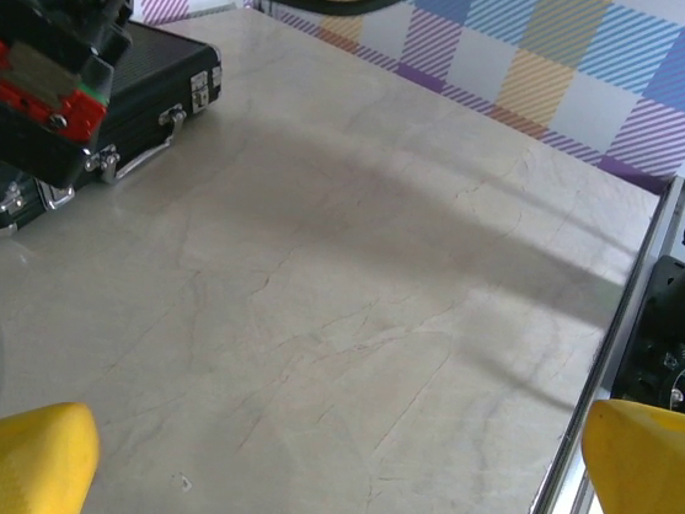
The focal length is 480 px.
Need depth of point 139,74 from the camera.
I'd say 442mm.
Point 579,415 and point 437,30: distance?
Straight line: 612mm.
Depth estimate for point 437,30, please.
742mm, roughly.
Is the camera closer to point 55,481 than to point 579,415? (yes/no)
Yes
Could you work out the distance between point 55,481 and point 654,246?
Estimated: 574mm.
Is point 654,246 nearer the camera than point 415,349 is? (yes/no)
No
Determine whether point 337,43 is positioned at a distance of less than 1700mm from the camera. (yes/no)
Yes
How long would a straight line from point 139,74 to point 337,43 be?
Roughly 505mm in a straight line.
